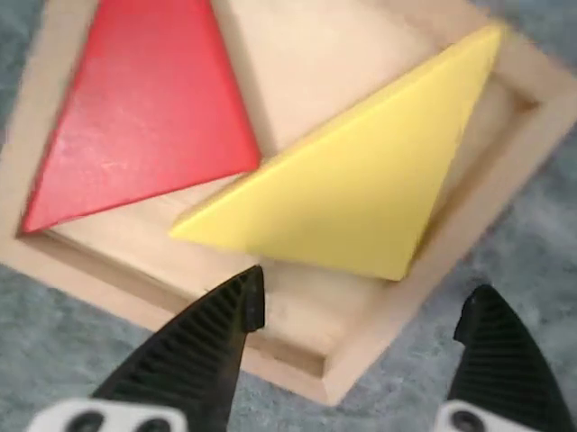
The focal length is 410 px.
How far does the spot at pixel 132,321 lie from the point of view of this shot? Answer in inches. 5.2 inches
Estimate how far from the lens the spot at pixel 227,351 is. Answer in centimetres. 9.3 centimetres
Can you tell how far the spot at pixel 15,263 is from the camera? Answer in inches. 4.9 inches
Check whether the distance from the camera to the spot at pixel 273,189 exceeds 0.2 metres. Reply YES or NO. NO
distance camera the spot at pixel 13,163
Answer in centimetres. 11.4 centimetres
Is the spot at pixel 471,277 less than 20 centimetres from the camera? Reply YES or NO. YES
